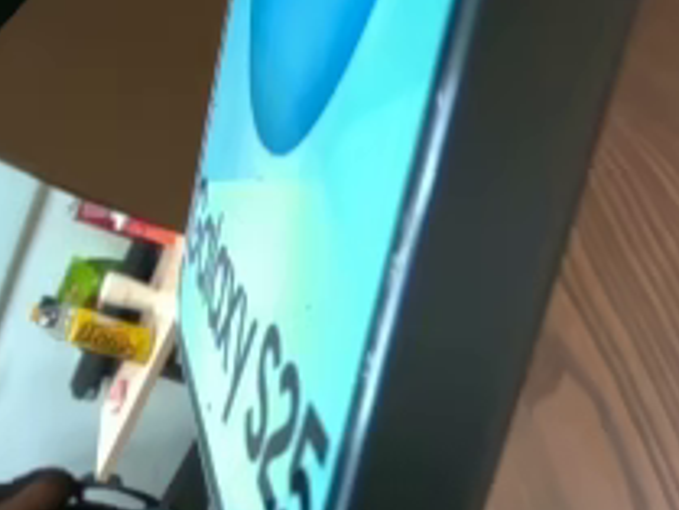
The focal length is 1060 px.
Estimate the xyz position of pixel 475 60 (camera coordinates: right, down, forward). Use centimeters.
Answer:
(0.6, -0.8, 4.7)

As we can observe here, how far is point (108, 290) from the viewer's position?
2.419 metres

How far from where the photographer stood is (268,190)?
77 millimetres

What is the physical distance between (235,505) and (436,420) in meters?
0.026

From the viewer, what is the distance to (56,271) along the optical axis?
110.97 inches

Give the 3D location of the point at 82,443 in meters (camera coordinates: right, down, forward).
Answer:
(-0.763, 0.558, 3.022)

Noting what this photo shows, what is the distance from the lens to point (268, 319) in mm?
69

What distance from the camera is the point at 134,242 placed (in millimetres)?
2574

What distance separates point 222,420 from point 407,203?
36mm

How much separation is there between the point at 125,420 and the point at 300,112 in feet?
7.783

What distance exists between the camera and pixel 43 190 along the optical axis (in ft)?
8.921

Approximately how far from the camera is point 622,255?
58.8cm

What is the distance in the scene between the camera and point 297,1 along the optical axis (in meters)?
0.079

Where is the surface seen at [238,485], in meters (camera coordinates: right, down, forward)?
(-0.007, 0.016, 0.071)

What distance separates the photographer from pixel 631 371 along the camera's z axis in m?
0.542
